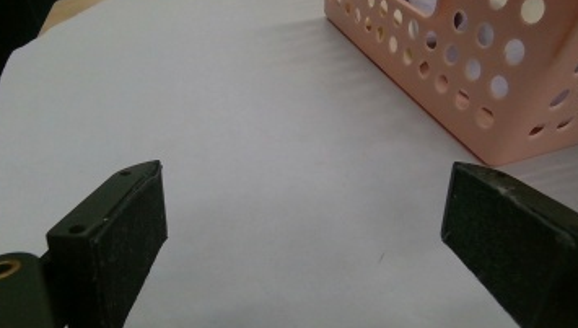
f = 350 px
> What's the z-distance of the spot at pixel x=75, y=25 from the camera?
The spot at pixel x=75, y=25 sits about 31.9 cm away.
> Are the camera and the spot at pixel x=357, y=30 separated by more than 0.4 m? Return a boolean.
False
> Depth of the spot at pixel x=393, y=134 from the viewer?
Looks like 20.8 cm.
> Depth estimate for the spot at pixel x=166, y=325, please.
Approximately 13.0 cm.
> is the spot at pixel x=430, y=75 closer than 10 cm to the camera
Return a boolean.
False
